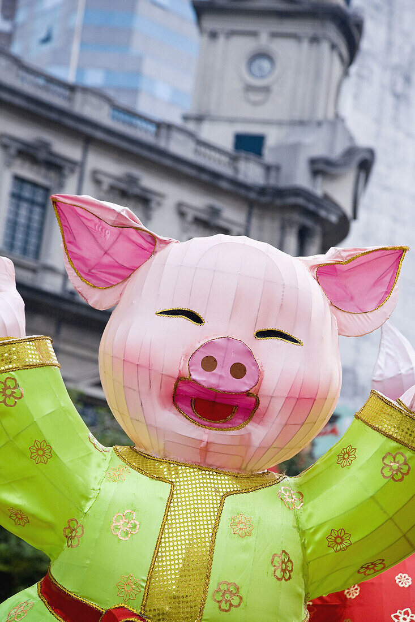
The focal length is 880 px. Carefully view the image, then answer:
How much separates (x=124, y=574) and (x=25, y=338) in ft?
2.60

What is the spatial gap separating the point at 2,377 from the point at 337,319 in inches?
47.5

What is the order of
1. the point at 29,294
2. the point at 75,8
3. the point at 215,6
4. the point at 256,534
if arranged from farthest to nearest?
1. the point at 75,8
2. the point at 215,6
3. the point at 29,294
4. the point at 256,534

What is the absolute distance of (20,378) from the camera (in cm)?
275

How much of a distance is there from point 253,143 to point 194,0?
3917 millimetres

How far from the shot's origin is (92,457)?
9.51ft

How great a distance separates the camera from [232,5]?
22609mm

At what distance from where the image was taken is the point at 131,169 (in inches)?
690

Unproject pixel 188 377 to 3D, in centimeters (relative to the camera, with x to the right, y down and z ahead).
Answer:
(-6, 21, 277)

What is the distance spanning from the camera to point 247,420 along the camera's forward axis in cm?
284

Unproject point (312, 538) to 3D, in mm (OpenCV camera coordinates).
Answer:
(334, 727, 2795)

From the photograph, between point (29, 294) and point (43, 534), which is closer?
point (43, 534)

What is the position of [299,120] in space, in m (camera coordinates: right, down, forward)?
(2.32, -4.78, 22.00)

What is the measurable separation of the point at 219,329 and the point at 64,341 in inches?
525

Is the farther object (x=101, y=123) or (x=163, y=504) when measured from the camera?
(x=101, y=123)

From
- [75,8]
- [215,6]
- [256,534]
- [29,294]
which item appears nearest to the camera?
[256,534]

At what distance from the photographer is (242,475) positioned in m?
2.88

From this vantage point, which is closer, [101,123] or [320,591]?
[320,591]

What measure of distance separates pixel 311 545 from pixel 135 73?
40.7 meters

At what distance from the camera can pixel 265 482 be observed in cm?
290

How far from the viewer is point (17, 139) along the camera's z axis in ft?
52.8

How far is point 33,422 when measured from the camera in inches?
108

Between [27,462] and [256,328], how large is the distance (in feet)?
2.75
